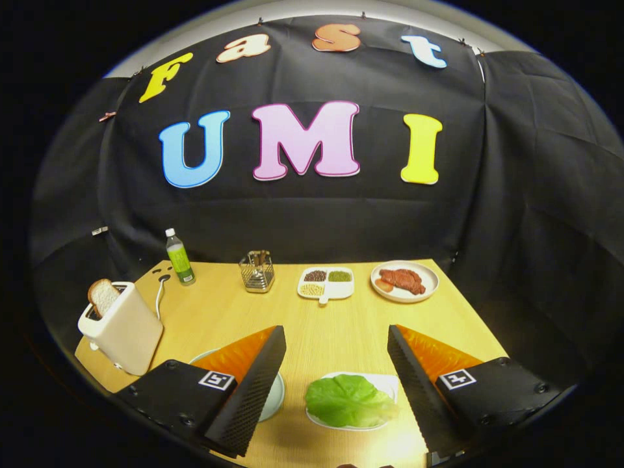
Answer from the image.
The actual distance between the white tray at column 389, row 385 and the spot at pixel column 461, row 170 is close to 86cm.
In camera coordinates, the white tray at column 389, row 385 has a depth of 26cm.
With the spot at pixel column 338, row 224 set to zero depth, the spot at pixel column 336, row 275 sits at -13cm.
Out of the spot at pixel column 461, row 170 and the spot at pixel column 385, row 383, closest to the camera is the spot at pixel column 385, row 383.
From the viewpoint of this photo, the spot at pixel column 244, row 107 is 61cm away.
